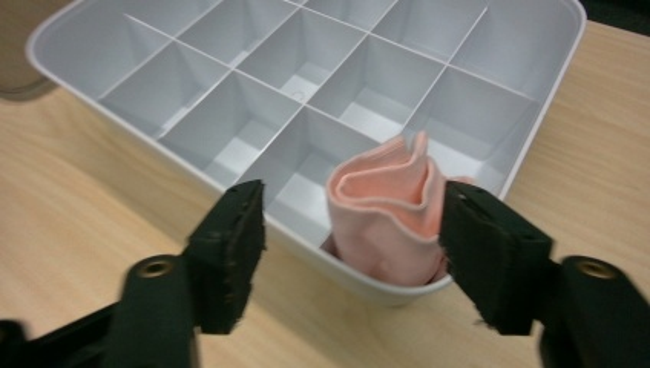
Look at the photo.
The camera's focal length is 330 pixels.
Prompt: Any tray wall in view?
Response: Yes

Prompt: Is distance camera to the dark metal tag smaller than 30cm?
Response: Not in this picture

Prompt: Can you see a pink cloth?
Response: Yes

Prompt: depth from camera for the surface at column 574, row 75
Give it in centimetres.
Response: 28.8

